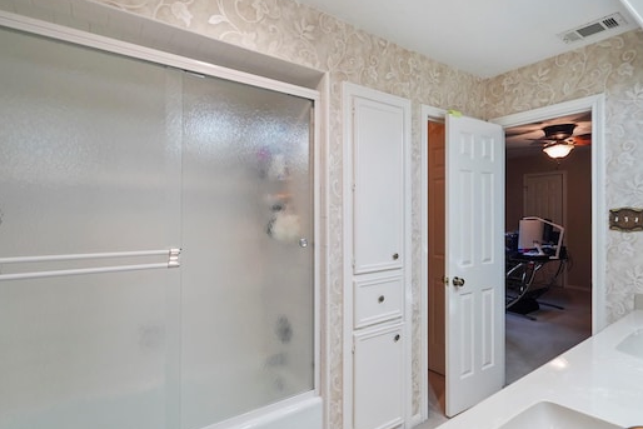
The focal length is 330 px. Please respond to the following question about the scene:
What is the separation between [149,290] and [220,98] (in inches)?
37.9

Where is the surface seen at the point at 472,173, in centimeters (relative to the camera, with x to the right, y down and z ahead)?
(106, -29, 230)

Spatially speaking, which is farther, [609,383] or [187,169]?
[187,169]

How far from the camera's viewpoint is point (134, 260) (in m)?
1.53

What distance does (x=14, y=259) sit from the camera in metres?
1.26

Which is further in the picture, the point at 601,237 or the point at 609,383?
the point at 601,237

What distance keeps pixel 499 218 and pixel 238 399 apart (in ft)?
7.03

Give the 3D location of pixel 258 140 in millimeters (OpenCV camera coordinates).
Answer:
(-328, -389, 1775)

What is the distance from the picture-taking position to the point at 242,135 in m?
1.73

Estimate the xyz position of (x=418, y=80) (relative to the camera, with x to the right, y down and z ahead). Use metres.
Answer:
(0.65, -0.89, 2.19)

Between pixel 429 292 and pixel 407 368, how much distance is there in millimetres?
969

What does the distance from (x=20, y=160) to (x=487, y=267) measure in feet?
8.69

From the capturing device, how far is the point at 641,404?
897 mm

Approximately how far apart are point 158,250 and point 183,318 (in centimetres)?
34

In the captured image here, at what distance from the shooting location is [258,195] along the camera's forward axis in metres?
1.81

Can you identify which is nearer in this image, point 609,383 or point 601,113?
point 609,383

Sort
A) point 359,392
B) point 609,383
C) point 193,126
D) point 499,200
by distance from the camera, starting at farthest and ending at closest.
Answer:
point 499,200 > point 359,392 > point 193,126 > point 609,383

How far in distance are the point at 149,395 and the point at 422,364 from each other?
5.20ft

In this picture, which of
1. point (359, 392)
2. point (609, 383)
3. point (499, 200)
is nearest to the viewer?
point (609, 383)

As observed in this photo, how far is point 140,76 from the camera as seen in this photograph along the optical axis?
58.9 inches

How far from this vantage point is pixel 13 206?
1291mm

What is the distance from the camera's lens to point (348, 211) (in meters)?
1.86

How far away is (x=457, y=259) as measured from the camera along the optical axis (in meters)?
2.22
